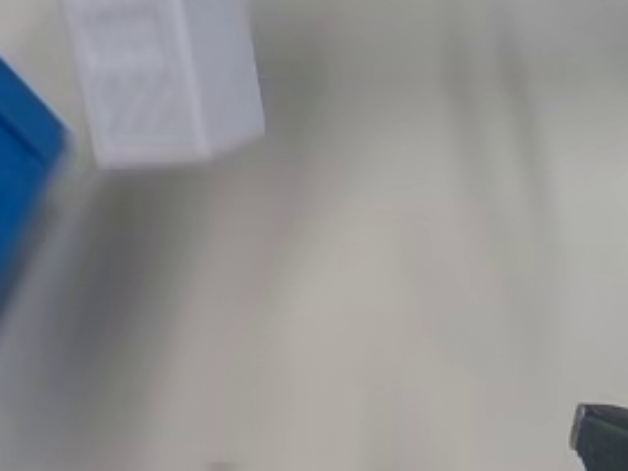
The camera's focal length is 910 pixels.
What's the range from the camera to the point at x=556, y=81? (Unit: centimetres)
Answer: Approx. 34.0 centimetres.
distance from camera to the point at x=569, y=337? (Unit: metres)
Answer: Approx. 0.236 metres.
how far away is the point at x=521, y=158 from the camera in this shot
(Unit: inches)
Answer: Approx. 11.7 inches.
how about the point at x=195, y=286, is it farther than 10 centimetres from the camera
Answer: Yep.
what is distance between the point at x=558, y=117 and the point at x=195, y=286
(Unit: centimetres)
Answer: Approx. 15.0 centimetres.
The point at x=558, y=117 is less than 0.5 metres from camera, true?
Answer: Yep.
